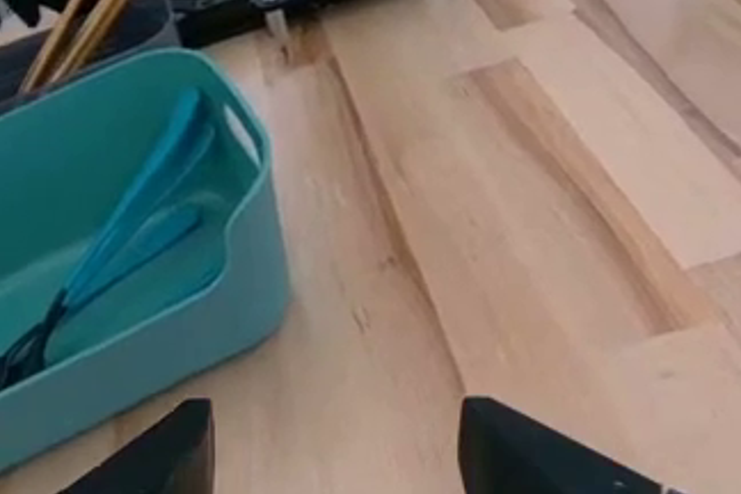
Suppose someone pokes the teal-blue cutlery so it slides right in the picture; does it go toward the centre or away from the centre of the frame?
Toward the centre
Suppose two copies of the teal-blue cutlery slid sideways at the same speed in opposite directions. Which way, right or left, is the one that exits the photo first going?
Left
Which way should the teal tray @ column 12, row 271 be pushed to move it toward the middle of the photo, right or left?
Right
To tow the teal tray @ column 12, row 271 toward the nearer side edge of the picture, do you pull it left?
Yes
